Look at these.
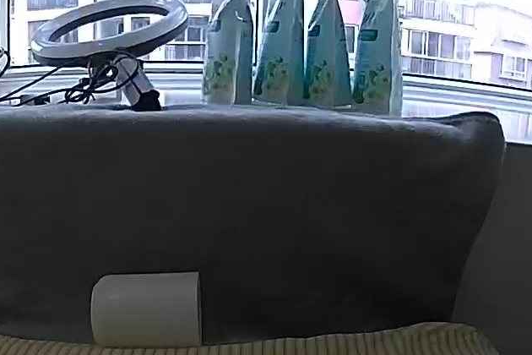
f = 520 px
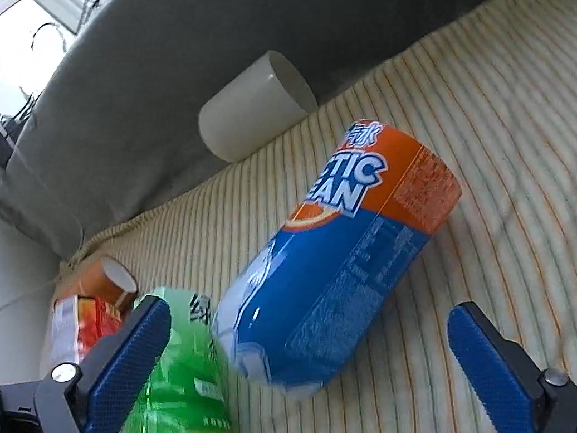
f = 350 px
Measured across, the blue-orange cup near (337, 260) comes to 2 in.
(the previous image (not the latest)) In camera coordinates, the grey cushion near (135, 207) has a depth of 19 in.
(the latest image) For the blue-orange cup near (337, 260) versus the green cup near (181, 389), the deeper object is the green cup.
